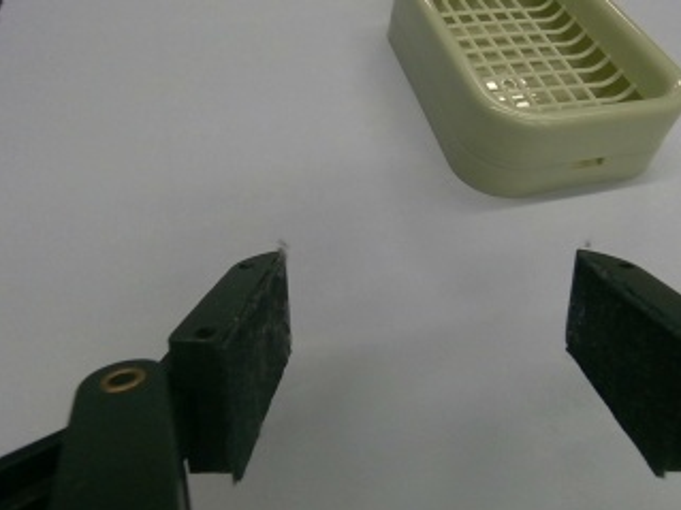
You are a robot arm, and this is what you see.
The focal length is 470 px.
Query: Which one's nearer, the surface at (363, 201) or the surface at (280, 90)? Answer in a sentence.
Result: Of the two, the surface at (363, 201) and the surface at (280, 90), the one nearest the camera is the surface at (363, 201).
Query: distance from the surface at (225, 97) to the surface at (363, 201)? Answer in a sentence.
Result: The actual distance between the surface at (225, 97) and the surface at (363, 201) is close to 3.1 inches.
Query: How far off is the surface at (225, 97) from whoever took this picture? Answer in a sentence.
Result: Along the camera's viewing axis, the surface at (225, 97) is 7.7 inches out.
